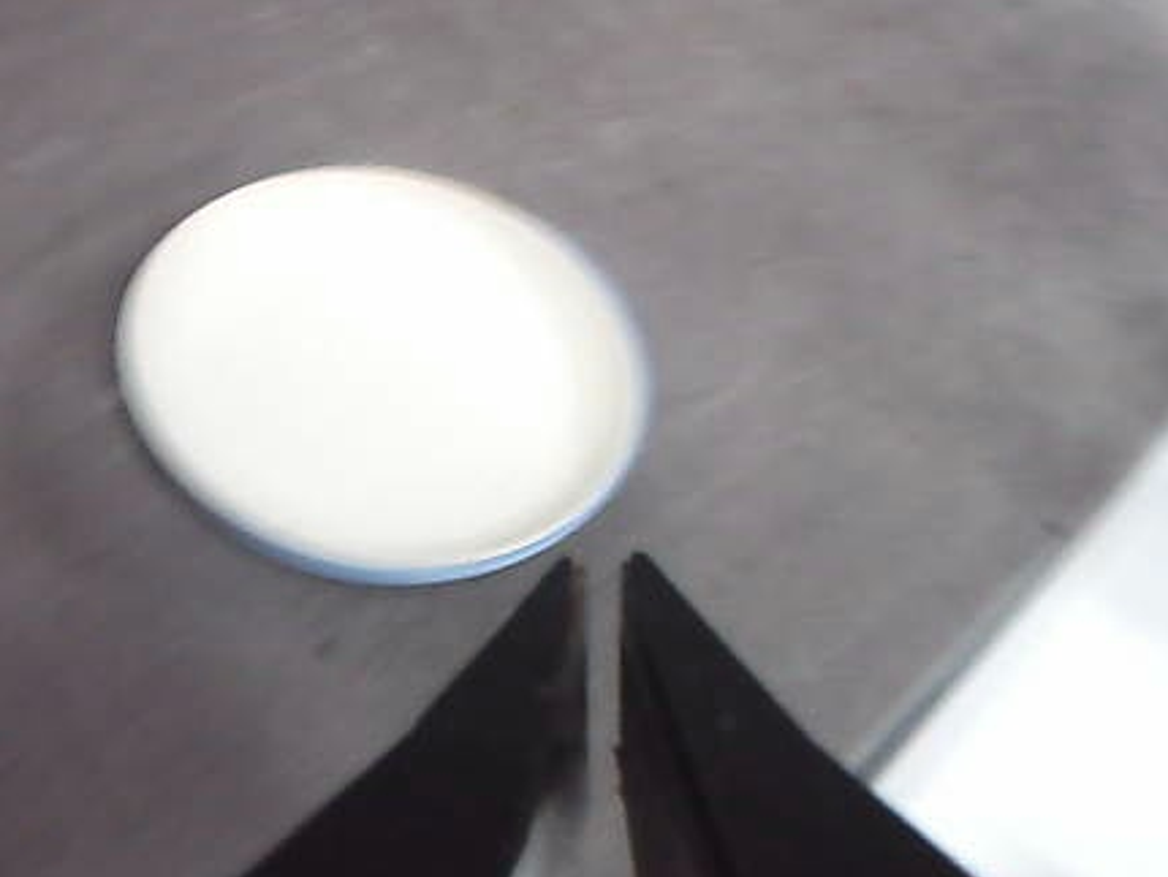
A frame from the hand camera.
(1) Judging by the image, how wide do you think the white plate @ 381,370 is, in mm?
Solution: ~219 mm
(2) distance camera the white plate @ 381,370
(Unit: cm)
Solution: ~51.8 cm
